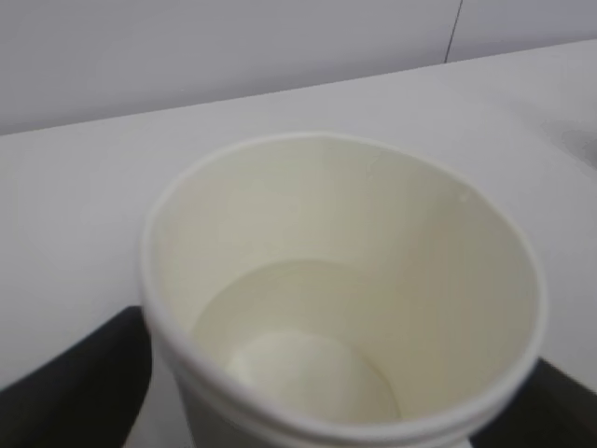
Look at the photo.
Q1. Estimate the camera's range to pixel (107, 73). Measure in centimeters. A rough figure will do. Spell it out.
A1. twenty-eight centimetres

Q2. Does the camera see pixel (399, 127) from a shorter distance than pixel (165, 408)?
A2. no

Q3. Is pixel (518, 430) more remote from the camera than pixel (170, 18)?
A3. no

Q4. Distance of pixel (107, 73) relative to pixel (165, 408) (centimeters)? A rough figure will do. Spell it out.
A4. twenty-two centimetres

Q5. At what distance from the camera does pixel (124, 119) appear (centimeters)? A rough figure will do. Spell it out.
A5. twenty-eight centimetres

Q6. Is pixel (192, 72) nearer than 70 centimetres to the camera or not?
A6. yes

